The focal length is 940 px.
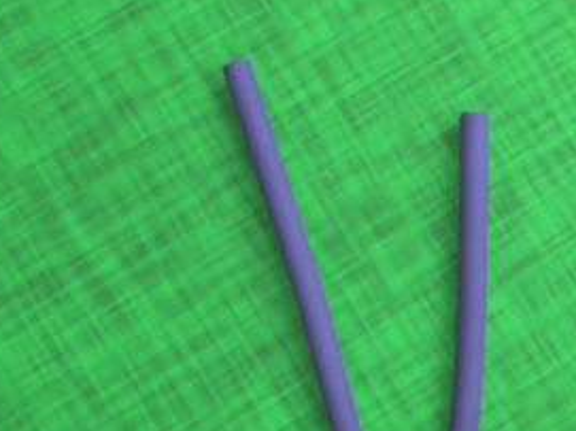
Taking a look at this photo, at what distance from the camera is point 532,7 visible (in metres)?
0.220

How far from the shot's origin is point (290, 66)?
222 mm

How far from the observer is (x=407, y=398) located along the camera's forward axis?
216 mm

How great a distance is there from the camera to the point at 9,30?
0.743 ft
